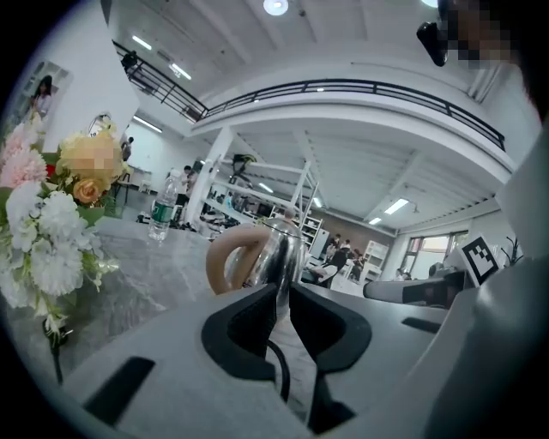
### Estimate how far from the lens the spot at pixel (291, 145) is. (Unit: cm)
The spot at pixel (291, 145) sits about 282.7 centimeters away.

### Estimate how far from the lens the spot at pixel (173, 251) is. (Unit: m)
0.318 meters from the camera.

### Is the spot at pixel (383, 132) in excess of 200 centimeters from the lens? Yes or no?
no

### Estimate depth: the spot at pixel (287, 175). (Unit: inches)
Maybe 77.5 inches.

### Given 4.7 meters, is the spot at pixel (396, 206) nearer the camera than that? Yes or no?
yes

